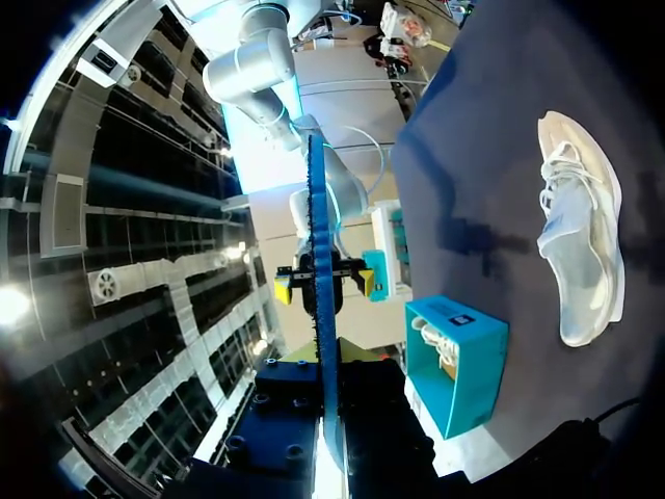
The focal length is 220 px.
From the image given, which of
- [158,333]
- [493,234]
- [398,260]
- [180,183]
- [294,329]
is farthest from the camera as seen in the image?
[180,183]

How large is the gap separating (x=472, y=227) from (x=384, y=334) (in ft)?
7.89

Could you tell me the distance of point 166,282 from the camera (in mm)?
3537

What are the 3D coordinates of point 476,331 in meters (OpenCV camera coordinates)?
(0.303, 0.158, 0.363)

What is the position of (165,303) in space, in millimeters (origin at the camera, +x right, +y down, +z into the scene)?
(-3309, 969, 3434)

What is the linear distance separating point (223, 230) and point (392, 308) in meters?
5.33

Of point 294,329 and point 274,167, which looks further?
point 294,329

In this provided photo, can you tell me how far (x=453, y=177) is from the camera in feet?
1.62

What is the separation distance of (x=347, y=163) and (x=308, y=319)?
179.7 centimetres

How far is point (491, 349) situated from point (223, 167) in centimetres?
711.1

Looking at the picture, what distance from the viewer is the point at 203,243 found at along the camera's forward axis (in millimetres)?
4938

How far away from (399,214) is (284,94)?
1394mm

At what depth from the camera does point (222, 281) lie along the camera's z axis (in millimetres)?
5527

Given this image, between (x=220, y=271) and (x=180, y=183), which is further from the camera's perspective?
(x=220, y=271)

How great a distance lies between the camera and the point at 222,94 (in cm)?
31.4

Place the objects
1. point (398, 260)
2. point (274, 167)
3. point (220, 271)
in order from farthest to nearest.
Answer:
point (220, 271)
point (398, 260)
point (274, 167)

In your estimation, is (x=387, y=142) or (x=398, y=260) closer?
(x=398, y=260)

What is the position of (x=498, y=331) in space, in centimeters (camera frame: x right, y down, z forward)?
(34.6, 15.7, 33.6)

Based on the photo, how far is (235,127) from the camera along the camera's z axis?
145.1 cm

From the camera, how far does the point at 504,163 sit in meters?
0.29

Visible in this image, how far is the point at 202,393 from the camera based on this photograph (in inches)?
138.87

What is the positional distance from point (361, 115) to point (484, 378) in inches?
95.31

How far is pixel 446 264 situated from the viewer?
0.63m
